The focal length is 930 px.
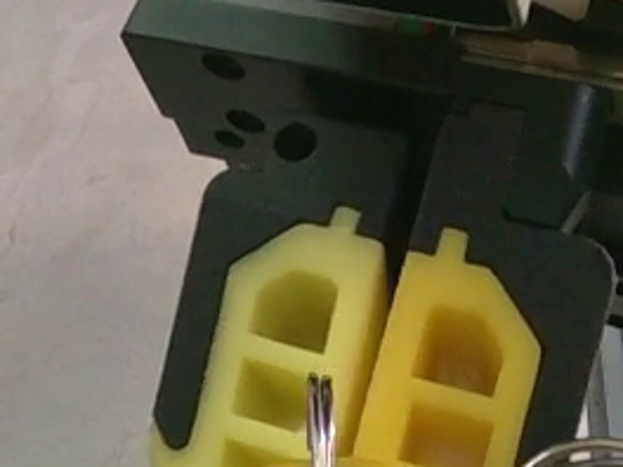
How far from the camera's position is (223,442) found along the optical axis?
12.2 cm

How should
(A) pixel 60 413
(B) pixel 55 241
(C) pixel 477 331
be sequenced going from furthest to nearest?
1. (B) pixel 55 241
2. (A) pixel 60 413
3. (C) pixel 477 331

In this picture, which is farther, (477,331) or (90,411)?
(90,411)

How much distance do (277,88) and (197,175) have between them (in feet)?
1.03

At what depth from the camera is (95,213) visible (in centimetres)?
41.8

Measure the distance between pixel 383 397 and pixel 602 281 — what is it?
0.101 ft

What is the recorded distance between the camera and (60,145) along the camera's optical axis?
457 millimetres

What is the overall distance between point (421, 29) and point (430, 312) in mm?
40

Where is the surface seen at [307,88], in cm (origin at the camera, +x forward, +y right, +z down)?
(13.2, 0.0, -2.1)

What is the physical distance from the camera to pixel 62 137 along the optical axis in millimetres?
463

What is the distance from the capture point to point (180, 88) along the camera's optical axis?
145 millimetres

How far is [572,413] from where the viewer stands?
0.11 meters

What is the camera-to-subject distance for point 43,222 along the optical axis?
1.348 ft

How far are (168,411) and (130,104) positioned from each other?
383mm

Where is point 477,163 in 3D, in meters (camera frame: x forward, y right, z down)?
(0.119, 0.021, -0.009)

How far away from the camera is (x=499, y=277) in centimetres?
11.7

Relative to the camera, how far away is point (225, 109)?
145mm

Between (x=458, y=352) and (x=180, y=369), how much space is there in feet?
0.12

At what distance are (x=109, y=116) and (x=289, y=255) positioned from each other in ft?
1.23

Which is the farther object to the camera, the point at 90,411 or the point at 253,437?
the point at 90,411

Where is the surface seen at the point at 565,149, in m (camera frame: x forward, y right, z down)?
(0.118, 0.032, -0.011)

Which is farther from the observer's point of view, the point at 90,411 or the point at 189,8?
the point at 90,411

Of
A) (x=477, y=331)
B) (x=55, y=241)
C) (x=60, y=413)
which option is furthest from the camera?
(x=55, y=241)
